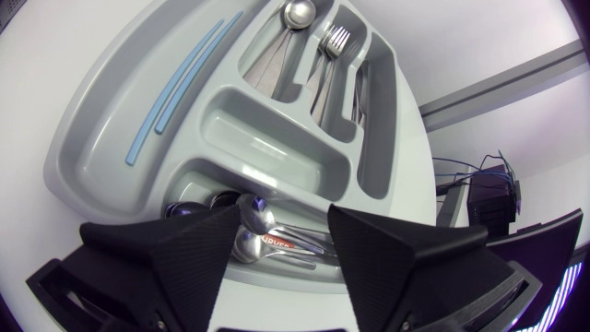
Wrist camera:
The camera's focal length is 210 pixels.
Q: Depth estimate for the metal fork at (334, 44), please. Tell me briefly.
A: The camera is 26.7 cm from the metal fork at (334, 44).
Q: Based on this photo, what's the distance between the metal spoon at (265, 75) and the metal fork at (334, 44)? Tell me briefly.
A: 13.7 cm or so.
